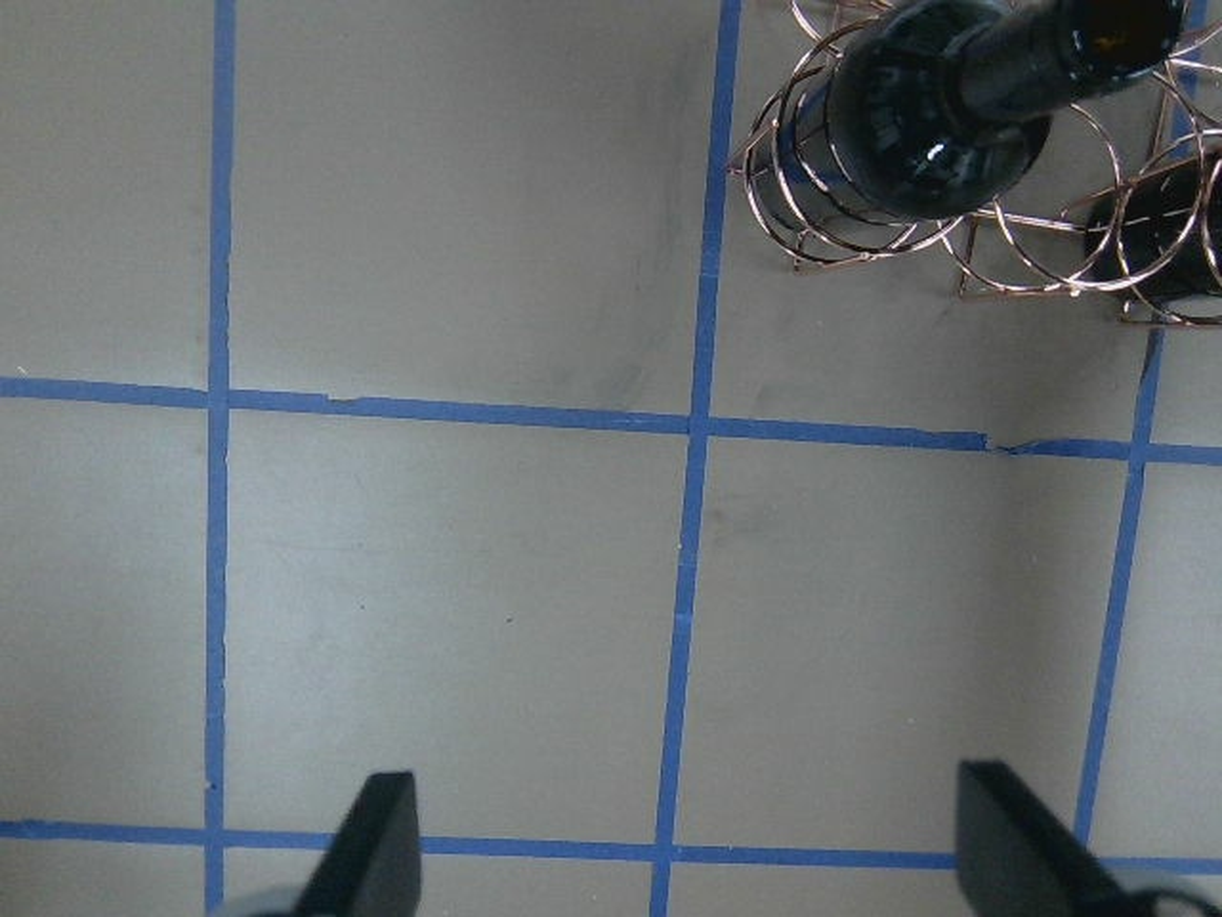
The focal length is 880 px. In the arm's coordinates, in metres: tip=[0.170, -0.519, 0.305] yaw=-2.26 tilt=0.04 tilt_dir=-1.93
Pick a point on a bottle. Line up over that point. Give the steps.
Bottle: at (930, 115)
Where the gripper would land: (618, 523)
Error right in the picture ≈ 0.086 m
Error up in the picture ≈ 0.150 m
Picture right, in the arm's axes = (cos(yaw), sin(yaw)) = (cos(-2.26), sin(-2.26)) = (-0.636, -0.772)
Picture up, in the arm's axes = (-sin(yaw), cos(yaw)) = (0.772, -0.636)
Move = error right × picture right + error up × picture up = 0.086 × (-0.636, -0.772) + 0.150 × (0.772, -0.636) = (0.061, -0.162) m
New position = tip + move = (0.170, -0.519) + (0.061, -0.162) = (0.231, -0.681) m
Distance to move = √(0.061² + (-0.162)²) = 0.173 m
Already lined up (within 0.02 m)? 0.173 ≥ 0.02, so no
